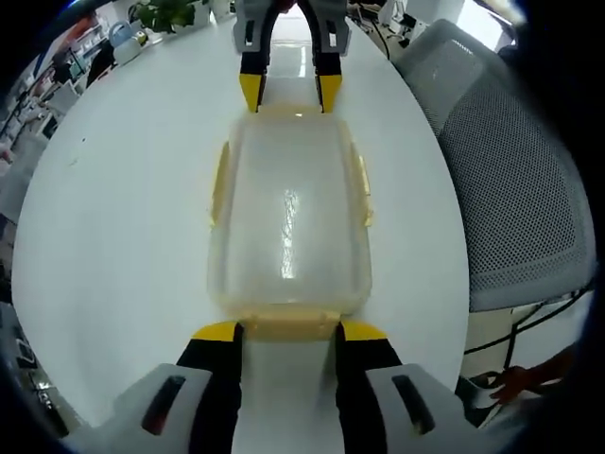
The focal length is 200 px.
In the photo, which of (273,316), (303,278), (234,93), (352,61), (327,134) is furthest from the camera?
(352,61)

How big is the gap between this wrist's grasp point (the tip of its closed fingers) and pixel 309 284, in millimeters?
18

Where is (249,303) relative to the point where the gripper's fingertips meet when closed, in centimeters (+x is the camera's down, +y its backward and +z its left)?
(0.0, -0.2, 3.0)

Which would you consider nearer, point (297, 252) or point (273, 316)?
point (273, 316)

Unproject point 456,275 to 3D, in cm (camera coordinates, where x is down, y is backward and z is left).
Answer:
(4.1, -13.3, -14.1)

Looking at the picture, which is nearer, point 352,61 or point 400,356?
point 400,356

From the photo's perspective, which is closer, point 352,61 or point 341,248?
point 341,248

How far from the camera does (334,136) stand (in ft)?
0.56

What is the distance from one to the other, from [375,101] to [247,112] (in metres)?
0.15

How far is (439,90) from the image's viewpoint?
203mm

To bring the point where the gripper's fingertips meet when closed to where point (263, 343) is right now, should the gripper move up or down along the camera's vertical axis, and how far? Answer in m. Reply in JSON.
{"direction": "down", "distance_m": 0.027}

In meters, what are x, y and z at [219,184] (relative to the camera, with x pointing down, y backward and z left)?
(-0.036, -0.151, 0.063)

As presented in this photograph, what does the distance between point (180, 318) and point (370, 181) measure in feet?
0.62

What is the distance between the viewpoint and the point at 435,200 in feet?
0.51

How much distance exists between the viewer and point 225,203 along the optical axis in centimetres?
14.7

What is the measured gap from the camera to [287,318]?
10.7cm

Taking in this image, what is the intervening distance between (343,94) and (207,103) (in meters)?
0.17

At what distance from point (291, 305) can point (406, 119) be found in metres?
0.24

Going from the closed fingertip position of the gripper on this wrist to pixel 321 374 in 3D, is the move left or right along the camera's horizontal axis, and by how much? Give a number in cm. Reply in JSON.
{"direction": "right", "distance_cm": 1.9}

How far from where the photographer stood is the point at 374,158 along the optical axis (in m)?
0.17

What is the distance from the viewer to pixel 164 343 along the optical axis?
113mm

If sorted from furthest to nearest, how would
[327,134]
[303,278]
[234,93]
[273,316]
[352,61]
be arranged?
[352,61] → [234,93] → [327,134] → [303,278] → [273,316]

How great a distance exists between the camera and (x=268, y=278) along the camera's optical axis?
0.434 ft

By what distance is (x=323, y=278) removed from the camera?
0.437ft

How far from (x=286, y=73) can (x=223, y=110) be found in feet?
0.35

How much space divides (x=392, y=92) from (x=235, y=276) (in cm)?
29.9

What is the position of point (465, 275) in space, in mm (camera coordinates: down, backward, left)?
(43, -133, -156)
